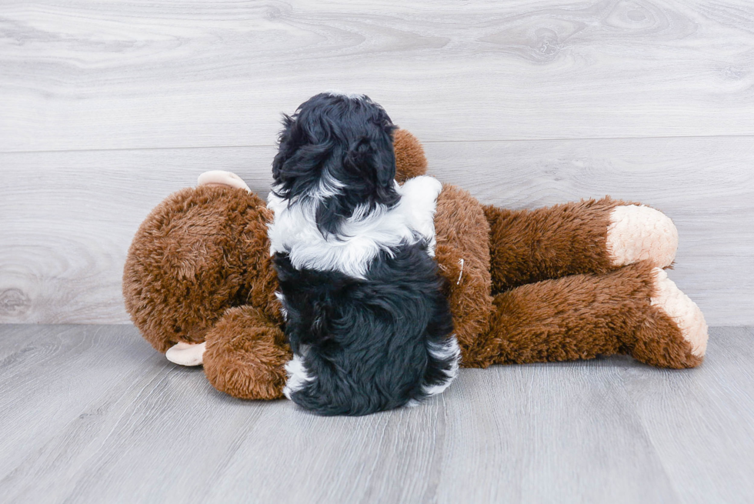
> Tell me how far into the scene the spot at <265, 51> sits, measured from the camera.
approximately 80.8 cm
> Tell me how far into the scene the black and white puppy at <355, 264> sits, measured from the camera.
approximately 66.2 cm
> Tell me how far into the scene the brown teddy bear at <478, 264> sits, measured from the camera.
approximately 73.3 cm
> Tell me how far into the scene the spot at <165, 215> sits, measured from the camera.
approximately 75.7 cm
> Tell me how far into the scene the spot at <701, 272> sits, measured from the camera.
approximately 82.2 cm
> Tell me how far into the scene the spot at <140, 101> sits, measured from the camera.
approximately 83.3 cm
